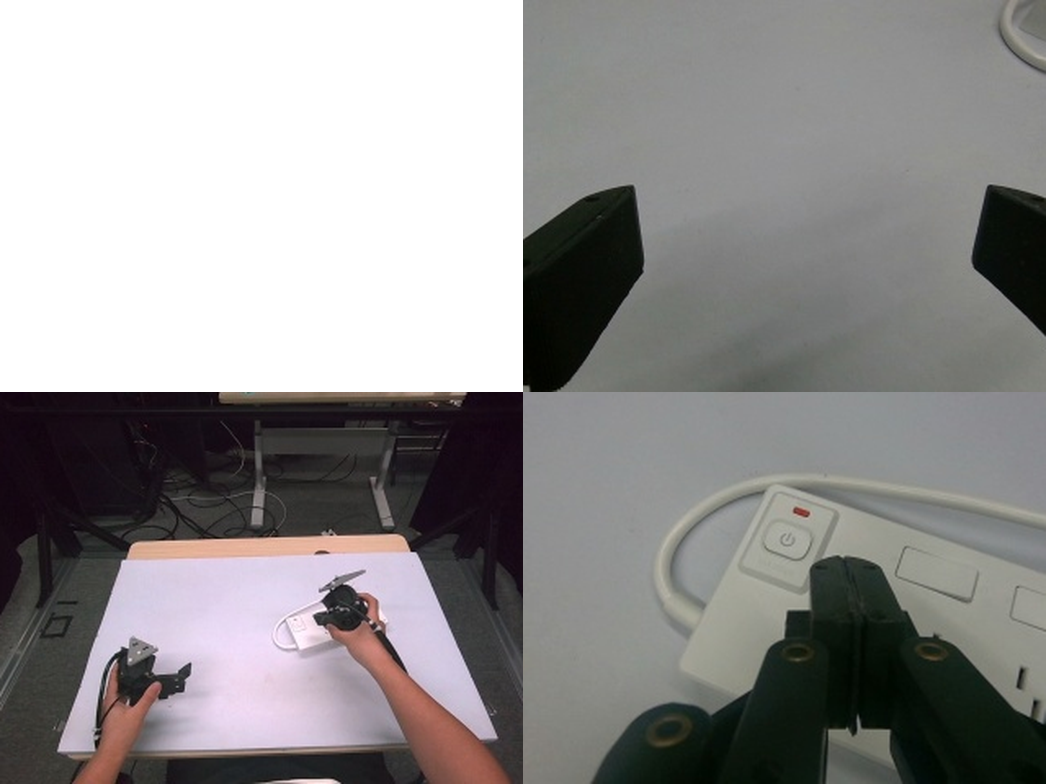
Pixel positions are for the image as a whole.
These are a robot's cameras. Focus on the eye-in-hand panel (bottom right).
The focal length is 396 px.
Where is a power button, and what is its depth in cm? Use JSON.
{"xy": [785, 542], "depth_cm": 15.7}
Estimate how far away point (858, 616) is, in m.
0.079
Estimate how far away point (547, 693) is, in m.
0.164
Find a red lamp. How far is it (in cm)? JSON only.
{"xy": [801, 512], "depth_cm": 16.2}
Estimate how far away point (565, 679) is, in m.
0.166
